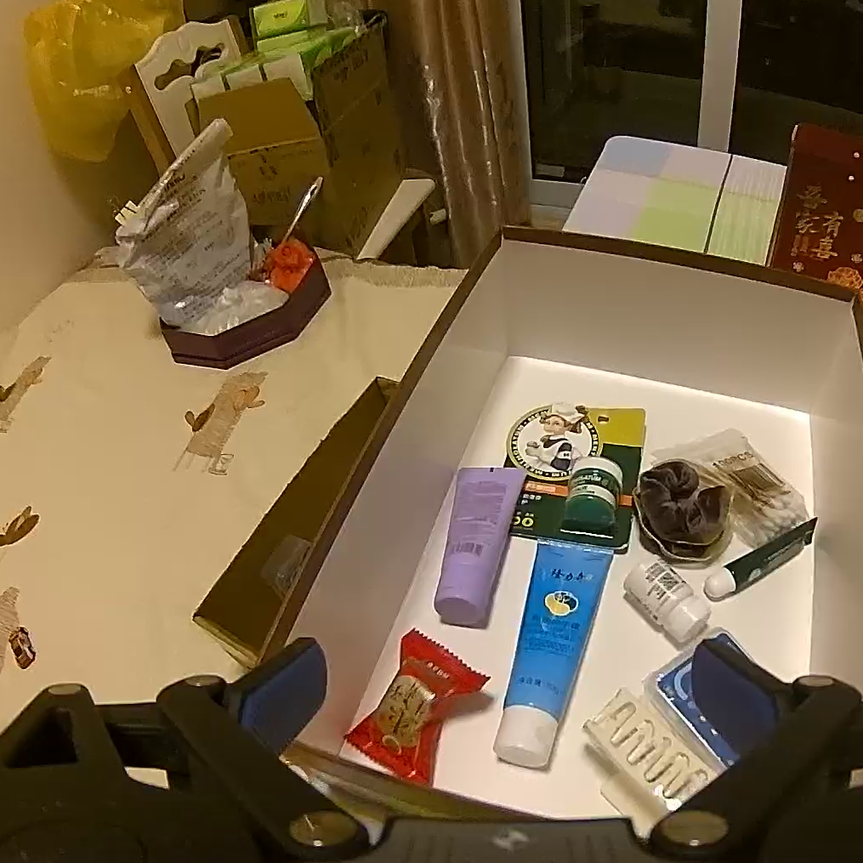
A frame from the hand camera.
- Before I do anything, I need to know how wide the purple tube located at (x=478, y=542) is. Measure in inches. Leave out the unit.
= 1.4
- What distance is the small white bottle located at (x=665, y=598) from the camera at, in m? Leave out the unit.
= 0.336
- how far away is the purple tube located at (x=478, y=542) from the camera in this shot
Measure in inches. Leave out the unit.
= 14.2
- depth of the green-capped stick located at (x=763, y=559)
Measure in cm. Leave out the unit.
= 35.8
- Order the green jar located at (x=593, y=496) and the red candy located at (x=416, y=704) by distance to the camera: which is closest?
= red candy
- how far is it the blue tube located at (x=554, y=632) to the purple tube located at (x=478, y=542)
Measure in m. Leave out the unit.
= 0.068
